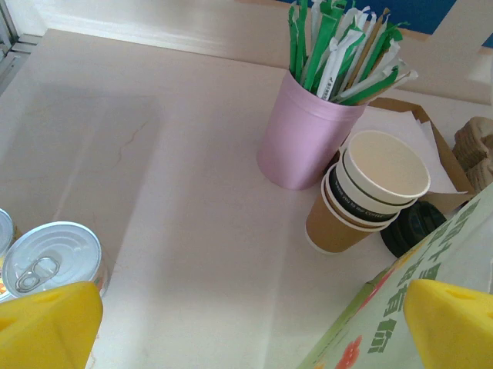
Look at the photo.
Given the pink cup and the can seen at (58, 254), the closer one to the gripper is the can.
